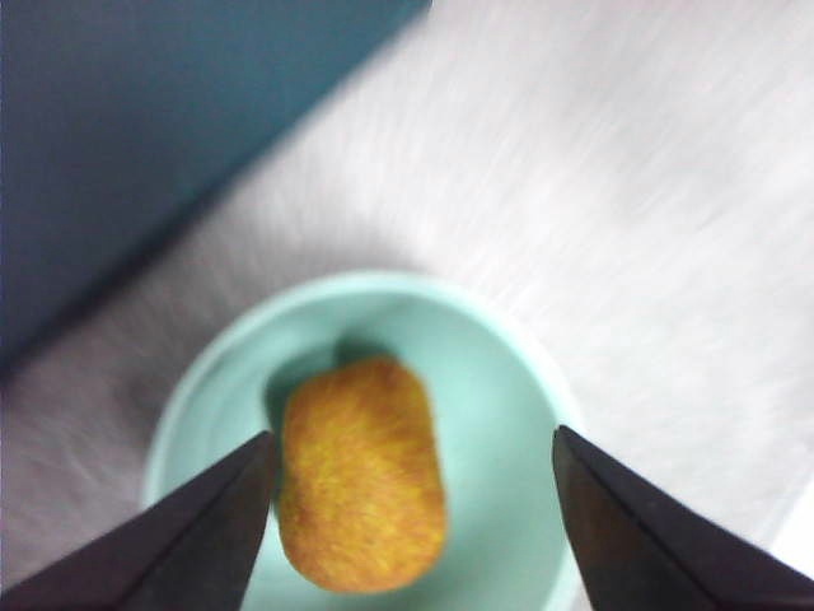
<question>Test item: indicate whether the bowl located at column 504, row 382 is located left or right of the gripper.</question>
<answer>Right.</answer>
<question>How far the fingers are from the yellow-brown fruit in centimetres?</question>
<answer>4.6 centimetres.</answer>
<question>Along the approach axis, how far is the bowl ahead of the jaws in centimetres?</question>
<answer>6.2 centimetres.</answer>
